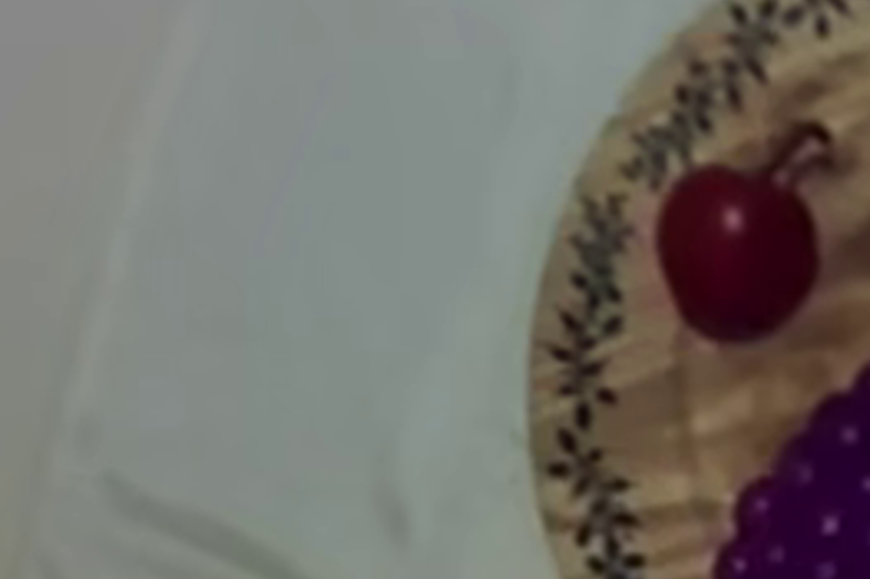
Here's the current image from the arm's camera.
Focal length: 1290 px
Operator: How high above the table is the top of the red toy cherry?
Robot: 0.048 m
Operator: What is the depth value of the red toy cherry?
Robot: 0.387 m
